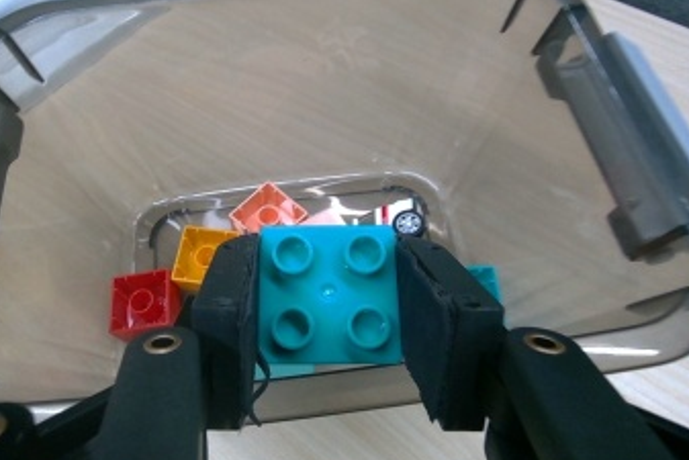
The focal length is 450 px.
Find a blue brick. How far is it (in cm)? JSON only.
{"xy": [328, 311], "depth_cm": 9.6}
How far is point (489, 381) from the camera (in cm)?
7.1
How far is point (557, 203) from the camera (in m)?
0.184
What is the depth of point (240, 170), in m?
0.292
